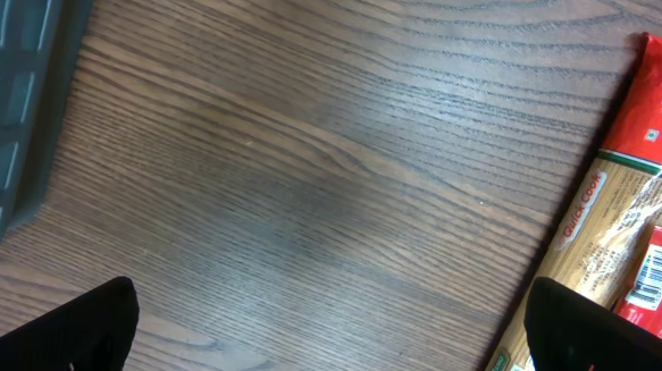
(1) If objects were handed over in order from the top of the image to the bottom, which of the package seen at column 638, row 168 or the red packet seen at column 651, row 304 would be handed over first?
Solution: the package
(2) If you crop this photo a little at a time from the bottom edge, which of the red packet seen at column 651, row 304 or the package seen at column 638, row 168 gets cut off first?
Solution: the red packet
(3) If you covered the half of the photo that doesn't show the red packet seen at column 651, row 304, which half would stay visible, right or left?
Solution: right
